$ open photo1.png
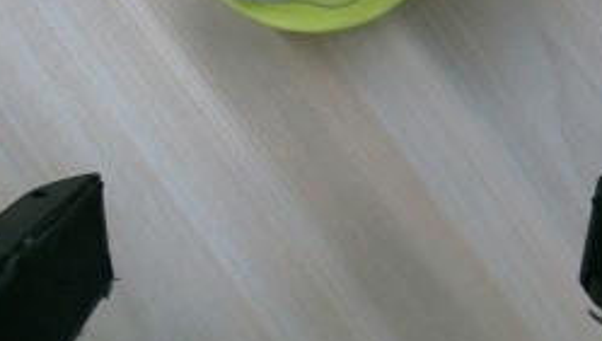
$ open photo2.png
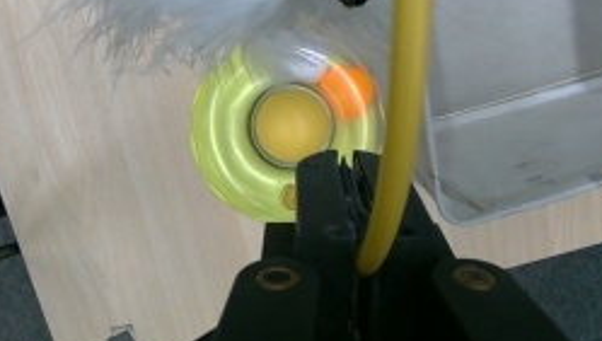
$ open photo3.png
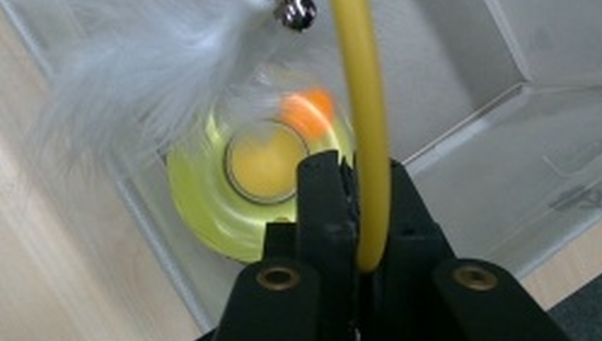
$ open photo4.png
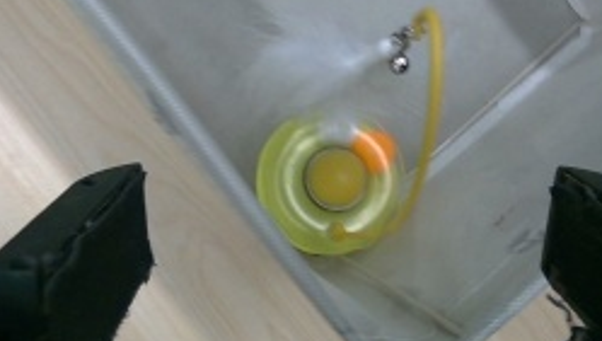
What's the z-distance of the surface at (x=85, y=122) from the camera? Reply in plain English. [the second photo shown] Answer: From where the picture was taken, the surface at (x=85, y=122) is about 43.5 cm away.
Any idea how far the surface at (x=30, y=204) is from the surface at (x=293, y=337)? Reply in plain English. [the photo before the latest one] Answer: The distance from the surface at (x=30, y=204) to the surface at (x=293, y=337) is 34.7 cm.
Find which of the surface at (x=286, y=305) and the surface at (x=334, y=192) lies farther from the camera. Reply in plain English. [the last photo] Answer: Looking at the surface at (x=286, y=305) and the surface at (x=334, y=192), the one further back is the surface at (x=286, y=305).
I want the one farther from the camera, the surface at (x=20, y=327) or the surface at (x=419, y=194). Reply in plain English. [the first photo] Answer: Of the pair the surface at (x=20, y=327) and the surface at (x=419, y=194), the one farther out is the surface at (x=419, y=194).
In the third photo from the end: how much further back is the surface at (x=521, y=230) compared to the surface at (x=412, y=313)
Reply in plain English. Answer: Measured from the camera, the surface at (x=521, y=230) sits behind the surface at (x=412, y=313) by 42.8 cm.
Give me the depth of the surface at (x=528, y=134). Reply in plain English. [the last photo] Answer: Seen from the camera, the surface at (x=528, y=134) lies at a depth of 29.3 cm.
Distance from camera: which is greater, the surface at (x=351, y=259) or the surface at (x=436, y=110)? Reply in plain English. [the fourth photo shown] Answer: Checking the surface at (x=351, y=259) against the surface at (x=436, y=110), the farther from the camera turns out to be the surface at (x=436, y=110).
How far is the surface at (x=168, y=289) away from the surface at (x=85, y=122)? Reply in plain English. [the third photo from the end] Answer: distance from the surface at (x=168, y=289) to the surface at (x=85, y=122) is roughly 16.4 cm
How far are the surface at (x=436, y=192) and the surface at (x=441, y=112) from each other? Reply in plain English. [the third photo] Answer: The 3D distance between the surface at (x=436, y=192) and the surface at (x=441, y=112) comes to 8.6 cm.
